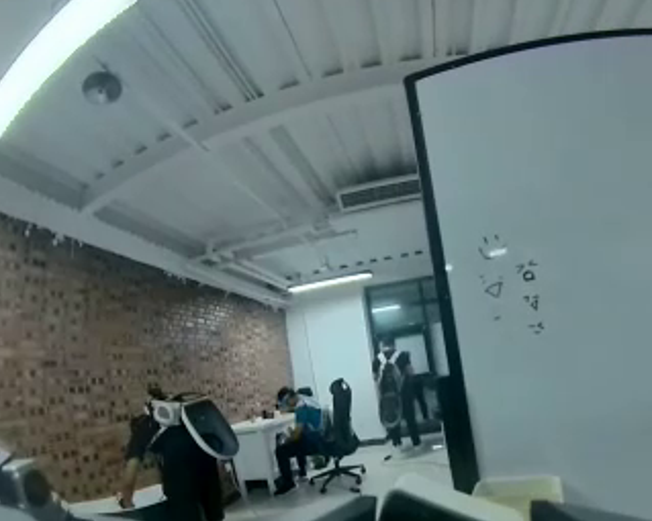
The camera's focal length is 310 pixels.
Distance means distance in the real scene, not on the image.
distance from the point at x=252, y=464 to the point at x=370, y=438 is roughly 4.7 ft
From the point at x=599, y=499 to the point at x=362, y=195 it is 8.5 ft.
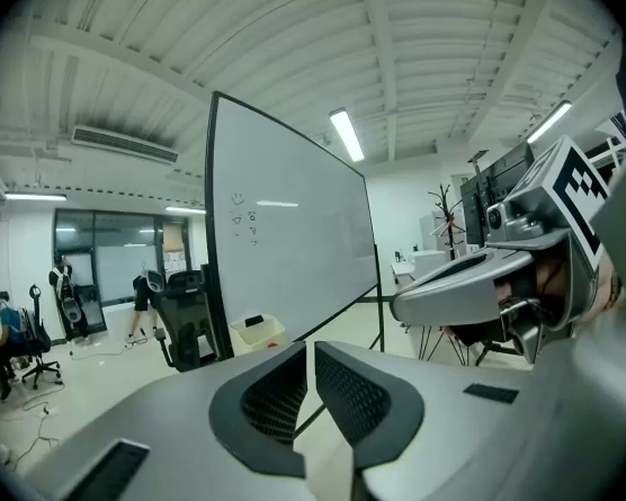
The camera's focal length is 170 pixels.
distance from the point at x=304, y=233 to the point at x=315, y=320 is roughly 1.2 ft
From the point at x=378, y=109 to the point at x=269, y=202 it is 8.0 ft.
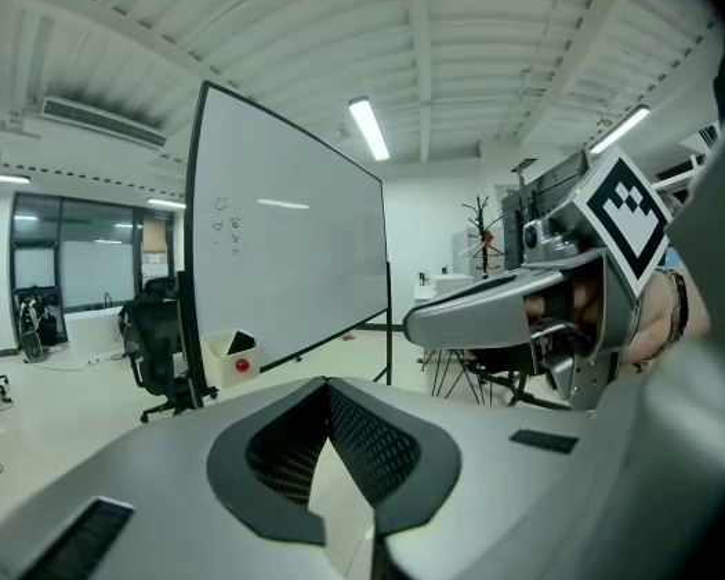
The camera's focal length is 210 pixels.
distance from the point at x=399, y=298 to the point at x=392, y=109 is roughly 8.7 ft
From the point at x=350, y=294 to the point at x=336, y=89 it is 7.0 ft.
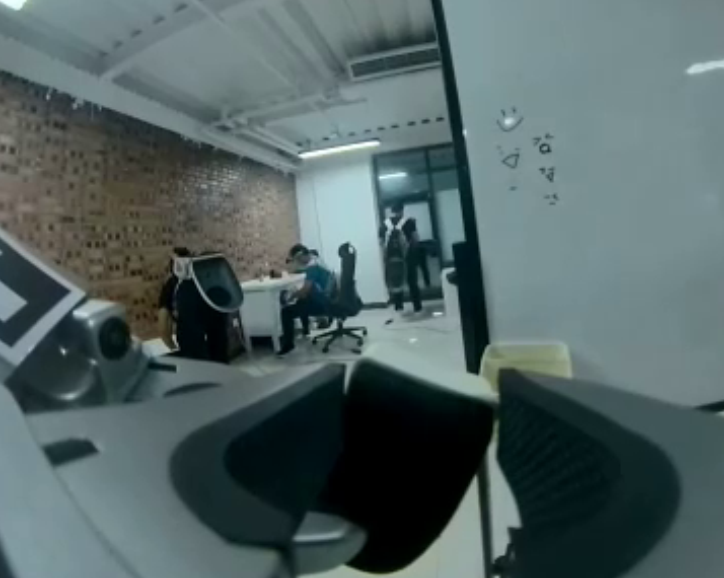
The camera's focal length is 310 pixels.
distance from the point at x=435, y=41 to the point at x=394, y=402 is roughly 9.6 ft
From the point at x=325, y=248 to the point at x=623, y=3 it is 13.2 ft.
